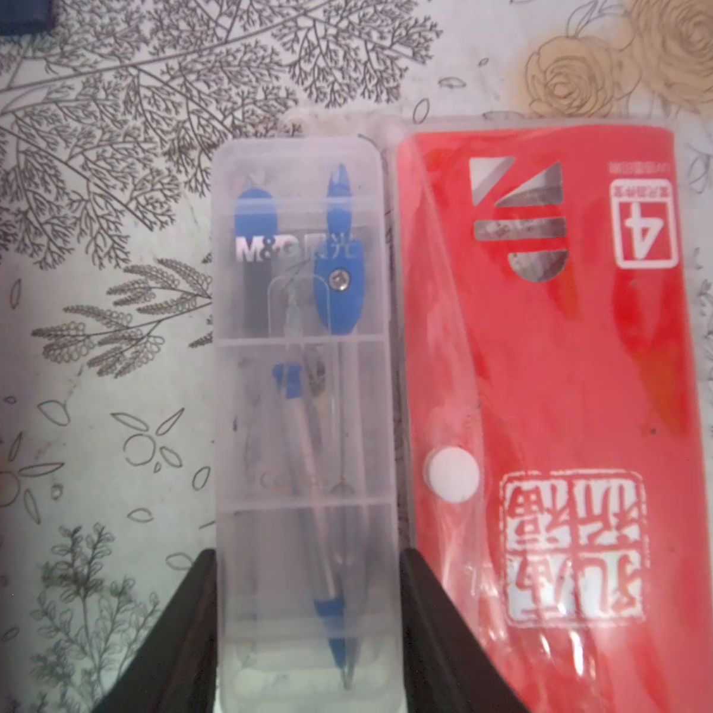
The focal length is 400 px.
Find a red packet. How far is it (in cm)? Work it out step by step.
Position in the image: (550, 369)
Endpoints: (411, 434), (698, 412)
Size in the image = √((698 - 411)² + (434 - 412)²) = 288 px
Actual size ≈ 7.8 cm
Depth = focal length · actual size / size in the image = 400 · 7.8 / 288 = 10.8 cm
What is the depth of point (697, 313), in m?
0.114
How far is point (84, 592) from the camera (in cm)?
10.4
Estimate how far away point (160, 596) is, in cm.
10.4
